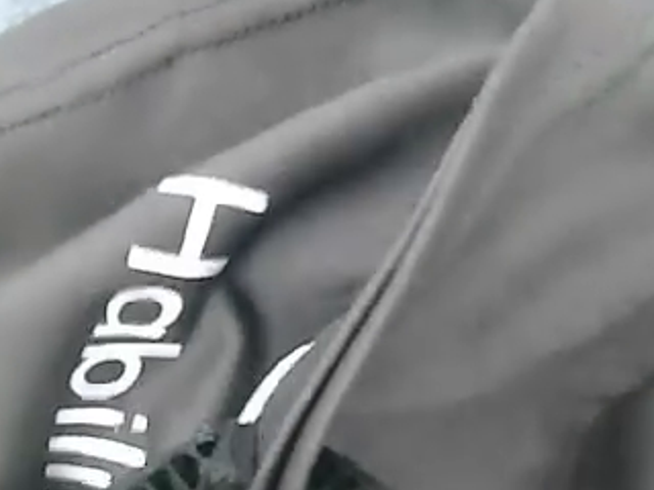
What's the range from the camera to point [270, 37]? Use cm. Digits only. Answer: 15.6
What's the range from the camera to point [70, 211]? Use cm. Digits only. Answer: 15.0
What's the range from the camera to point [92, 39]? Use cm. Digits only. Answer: 15.1
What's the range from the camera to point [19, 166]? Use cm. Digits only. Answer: 14.6
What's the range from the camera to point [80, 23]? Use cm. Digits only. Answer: 15.3
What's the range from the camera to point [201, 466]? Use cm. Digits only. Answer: 11.7
